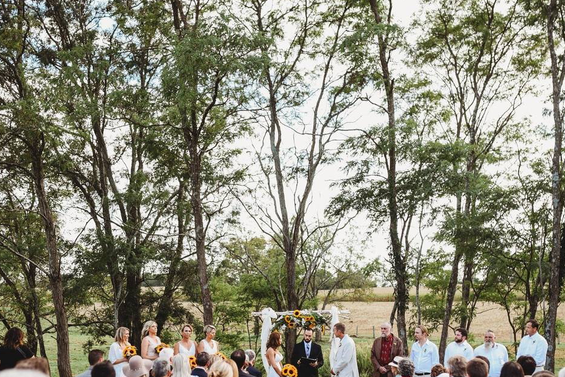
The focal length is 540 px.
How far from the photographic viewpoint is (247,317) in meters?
23.8

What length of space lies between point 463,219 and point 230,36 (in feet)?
28.5

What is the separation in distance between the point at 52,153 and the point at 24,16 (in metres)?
4.41

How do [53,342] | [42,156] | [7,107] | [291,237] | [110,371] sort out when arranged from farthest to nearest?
[53,342] > [291,237] > [42,156] > [7,107] > [110,371]

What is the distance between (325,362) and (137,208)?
919 centimetres

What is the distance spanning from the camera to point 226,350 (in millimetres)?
23492

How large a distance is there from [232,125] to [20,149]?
7.17 metres

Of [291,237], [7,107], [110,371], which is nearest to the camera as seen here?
[110,371]

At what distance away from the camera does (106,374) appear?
4901mm

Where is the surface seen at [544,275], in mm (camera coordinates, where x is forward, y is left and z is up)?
(17788, -8571, -2837)

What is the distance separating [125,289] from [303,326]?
999 centimetres

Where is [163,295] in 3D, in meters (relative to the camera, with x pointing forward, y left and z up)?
(20.43, 4.47, -4.04)

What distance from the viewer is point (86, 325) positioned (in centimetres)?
1998

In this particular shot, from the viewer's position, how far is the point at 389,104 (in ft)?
58.3

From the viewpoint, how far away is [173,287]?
68.0 feet

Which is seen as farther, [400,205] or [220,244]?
[220,244]

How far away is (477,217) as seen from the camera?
1653 centimetres

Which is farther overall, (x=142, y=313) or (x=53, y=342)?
(x=53, y=342)

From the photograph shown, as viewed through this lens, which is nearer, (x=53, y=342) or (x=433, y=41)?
(x=433, y=41)

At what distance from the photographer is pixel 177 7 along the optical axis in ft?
54.1

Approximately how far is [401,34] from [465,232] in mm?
6969

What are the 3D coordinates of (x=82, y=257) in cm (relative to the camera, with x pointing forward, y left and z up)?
(1907, 704, -241)

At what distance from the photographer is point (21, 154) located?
17412mm
